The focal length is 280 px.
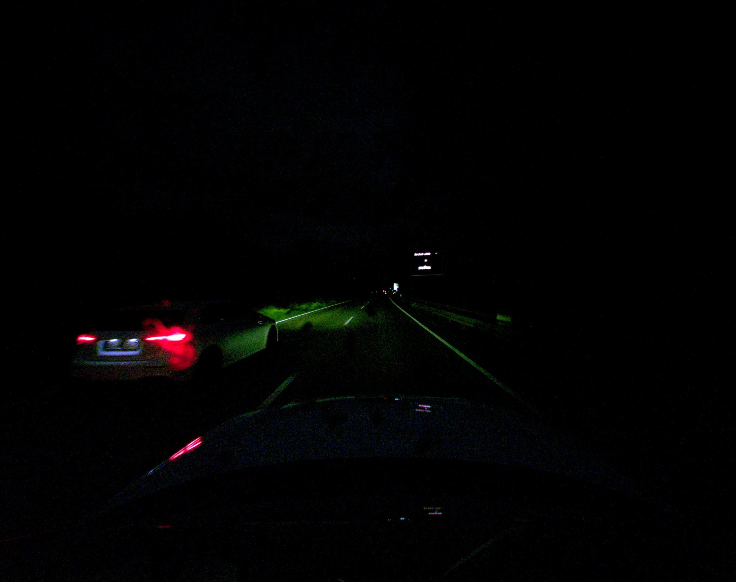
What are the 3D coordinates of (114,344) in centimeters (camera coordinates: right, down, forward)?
(-294, 62, 312)

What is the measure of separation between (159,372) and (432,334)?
25.7ft

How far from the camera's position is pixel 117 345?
3150 millimetres

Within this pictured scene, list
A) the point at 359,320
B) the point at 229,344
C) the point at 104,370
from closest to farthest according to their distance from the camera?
the point at 104,370 < the point at 229,344 < the point at 359,320

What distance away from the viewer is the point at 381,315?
17.8 meters

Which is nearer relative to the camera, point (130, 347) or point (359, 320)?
point (130, 347)

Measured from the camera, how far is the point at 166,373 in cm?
353

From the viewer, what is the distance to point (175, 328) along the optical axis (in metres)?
3.90

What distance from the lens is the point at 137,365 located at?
3206 mm

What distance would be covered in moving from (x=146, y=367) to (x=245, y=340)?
247 cm

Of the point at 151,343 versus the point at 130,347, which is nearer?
the point at 130,347

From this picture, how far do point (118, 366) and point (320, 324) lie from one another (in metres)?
10.0

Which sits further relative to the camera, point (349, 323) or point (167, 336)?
point (349, 323)

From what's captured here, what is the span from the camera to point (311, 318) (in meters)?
15.9

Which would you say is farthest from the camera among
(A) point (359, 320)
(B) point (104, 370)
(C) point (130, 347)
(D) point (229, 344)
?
(A) point (359, 320)

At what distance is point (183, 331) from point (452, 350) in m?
5.70

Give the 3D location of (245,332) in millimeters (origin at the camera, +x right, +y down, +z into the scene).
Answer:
(-2659, 880, 5717)

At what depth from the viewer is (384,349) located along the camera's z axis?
715 cm

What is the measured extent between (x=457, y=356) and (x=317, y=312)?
51.7 ft

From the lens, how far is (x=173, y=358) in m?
3.70

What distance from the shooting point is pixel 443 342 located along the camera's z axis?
8.10 meters

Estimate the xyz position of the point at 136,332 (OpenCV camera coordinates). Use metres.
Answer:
(-2.91, 0.53, 3.38)

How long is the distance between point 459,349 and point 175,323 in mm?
6112
